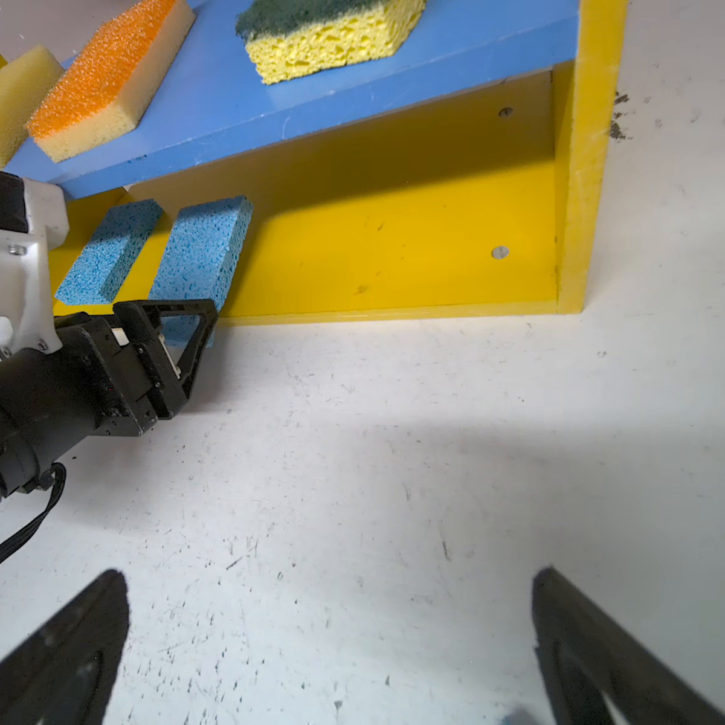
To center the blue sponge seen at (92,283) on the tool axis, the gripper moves 24.0 cm left and 3.1 cm down.
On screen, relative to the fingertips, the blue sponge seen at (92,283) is higher.
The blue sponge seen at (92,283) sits 41.0 cm from the gripper's fingertips.
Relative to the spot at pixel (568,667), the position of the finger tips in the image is higher.
